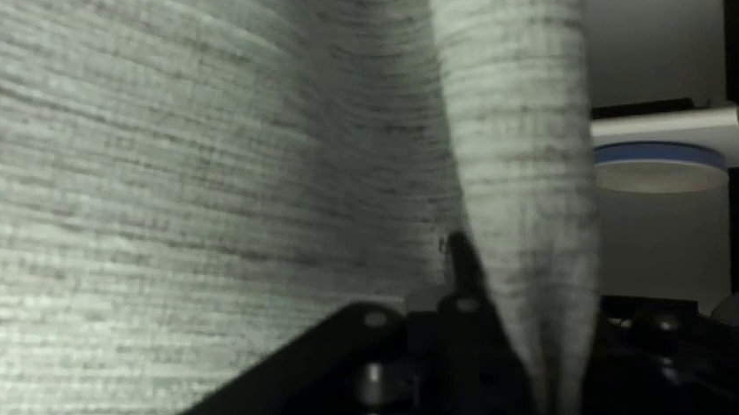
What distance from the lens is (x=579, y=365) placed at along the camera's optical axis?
10.6cm

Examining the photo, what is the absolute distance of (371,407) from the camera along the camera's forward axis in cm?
12.4

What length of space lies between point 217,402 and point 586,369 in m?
0.057

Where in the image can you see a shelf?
(679, 128)

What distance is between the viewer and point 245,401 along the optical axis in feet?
0.325

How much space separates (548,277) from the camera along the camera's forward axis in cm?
12.7

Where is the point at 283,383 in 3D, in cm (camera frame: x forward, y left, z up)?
(10.3, 1.4, -2.8)

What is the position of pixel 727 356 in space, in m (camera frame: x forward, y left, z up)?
(0.111, -0.060, -0.025)

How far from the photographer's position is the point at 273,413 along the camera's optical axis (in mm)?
96

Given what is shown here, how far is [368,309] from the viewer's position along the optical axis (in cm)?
12.2

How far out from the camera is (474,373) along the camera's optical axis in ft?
0.325

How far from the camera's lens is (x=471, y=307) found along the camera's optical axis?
0.417ft

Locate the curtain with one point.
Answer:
(50, 136)
